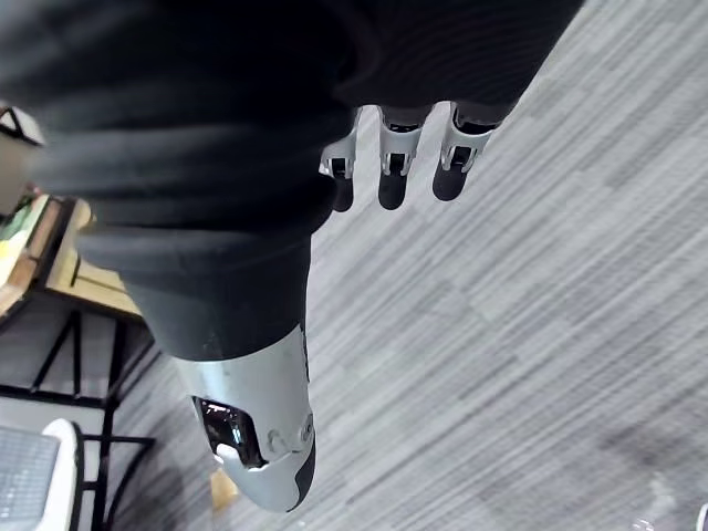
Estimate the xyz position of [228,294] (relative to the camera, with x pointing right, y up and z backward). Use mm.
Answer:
(-21, -3, -62)

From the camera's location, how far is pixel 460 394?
0.680 meters

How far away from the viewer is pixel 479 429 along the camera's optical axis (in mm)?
629

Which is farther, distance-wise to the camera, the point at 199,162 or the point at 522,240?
the point at 522,240

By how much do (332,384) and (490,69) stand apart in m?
0.916

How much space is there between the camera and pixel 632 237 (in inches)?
23.54

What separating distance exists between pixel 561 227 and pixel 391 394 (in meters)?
0.515

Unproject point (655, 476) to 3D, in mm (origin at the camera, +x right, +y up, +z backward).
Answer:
(438, -279, -458)

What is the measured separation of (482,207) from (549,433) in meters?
0.517

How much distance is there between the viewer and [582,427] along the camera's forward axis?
535mm

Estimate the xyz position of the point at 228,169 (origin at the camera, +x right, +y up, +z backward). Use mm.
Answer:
(-18, 17, -52)

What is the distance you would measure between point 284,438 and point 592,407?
0.625 meters

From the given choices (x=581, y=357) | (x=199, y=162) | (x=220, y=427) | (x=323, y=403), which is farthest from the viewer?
(x=323, y=403)

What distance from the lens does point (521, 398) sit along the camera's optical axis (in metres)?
0.606

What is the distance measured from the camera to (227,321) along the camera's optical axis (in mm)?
65

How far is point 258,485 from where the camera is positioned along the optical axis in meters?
0.104

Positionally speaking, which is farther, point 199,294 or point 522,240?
point 522,240

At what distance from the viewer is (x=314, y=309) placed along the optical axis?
111.4cm

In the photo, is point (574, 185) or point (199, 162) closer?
point (199, 162)

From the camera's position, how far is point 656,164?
0.619 m

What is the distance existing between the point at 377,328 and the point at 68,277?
114.1cm

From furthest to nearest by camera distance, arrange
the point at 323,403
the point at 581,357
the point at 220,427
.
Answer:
the point at 323,403, the point at 581,357, the point at 220,427

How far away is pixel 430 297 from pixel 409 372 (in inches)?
7.46
